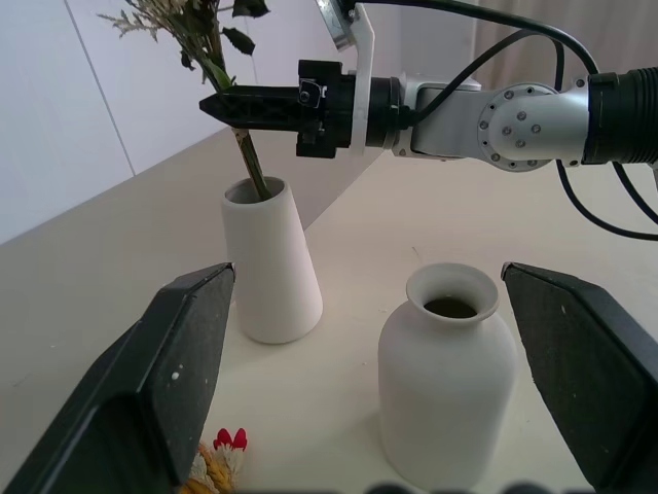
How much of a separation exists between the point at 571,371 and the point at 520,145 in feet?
0.720

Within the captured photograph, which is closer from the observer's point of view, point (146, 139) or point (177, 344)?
point (177, 344)

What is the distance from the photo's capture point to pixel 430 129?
0.910 feet

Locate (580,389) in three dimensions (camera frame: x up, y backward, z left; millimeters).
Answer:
(-25, -73, -46)

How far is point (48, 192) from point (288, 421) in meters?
0.555

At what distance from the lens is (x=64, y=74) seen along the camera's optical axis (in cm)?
60.5

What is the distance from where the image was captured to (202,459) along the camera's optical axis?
0.885 ft

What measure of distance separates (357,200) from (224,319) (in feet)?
1.655

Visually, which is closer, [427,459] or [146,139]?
[427,459]

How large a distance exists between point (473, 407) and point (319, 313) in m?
0.196

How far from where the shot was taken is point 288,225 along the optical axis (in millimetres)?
324

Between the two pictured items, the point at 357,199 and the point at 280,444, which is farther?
the point at 357,199

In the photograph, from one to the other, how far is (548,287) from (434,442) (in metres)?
0.185

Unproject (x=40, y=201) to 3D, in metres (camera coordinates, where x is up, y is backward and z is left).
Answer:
(0.076, -0.613, 0.443)

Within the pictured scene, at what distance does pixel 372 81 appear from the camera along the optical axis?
26.8 cm

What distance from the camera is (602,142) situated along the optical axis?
24.7cm

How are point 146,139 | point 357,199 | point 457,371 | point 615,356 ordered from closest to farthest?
point 615,356 → point 457,371 → point 357,199 → point 146,139

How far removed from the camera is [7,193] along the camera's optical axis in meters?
0.573

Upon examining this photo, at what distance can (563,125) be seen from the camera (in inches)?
9.67

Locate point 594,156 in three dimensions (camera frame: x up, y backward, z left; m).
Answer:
(0.060, -0.255, -0.170)

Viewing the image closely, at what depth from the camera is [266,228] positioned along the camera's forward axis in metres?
0.313

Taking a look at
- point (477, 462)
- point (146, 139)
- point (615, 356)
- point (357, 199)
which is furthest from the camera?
point (146, 139)

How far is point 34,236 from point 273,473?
541 mm
